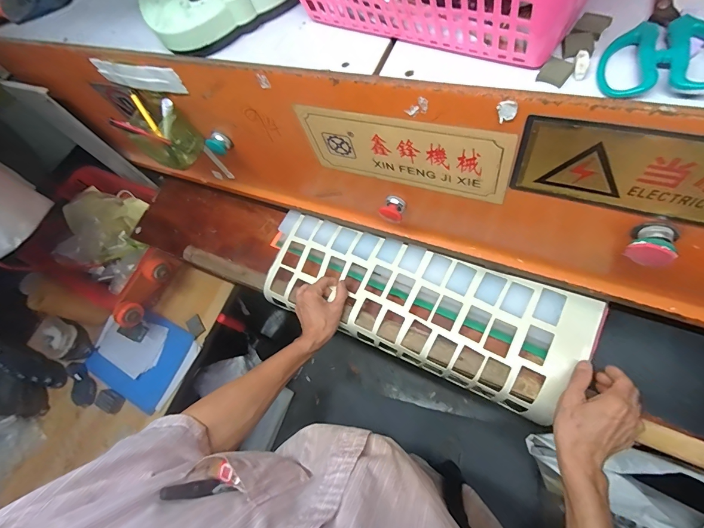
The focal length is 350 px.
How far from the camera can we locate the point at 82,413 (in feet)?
3.102

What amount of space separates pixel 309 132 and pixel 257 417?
1.340 ft

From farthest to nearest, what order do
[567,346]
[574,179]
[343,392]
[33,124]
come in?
[343,392]
[33,124]
[567,346]
[574,179]

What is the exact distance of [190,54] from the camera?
46.0cm

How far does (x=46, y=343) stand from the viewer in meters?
1.023

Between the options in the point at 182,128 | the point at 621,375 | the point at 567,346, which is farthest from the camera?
the point at 182,128

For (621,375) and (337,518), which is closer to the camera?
(337,518)

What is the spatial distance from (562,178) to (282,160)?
55.1 centimetres

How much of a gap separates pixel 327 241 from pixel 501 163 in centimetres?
39.8

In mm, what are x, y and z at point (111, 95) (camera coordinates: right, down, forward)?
(-443, -311, 638)

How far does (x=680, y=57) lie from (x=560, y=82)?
0.271ft

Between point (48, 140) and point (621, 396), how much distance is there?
1.676 metres

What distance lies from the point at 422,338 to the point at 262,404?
27.8 cm

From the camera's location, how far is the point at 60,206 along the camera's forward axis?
1.111 m

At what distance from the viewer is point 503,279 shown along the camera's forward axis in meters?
0.591

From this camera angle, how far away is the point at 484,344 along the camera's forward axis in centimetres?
56.4

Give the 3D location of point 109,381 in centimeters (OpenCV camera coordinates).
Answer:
(-68.6, 33.2, 97.9)

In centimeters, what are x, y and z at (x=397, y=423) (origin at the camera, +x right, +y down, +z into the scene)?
(18.8, 66.5, 144.6)

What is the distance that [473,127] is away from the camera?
0.348 m

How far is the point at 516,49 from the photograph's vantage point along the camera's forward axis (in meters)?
0.311

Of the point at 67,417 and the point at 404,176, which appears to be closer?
the point at 404,176

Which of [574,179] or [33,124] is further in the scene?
[33,124]

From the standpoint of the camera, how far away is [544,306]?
554 millimetres
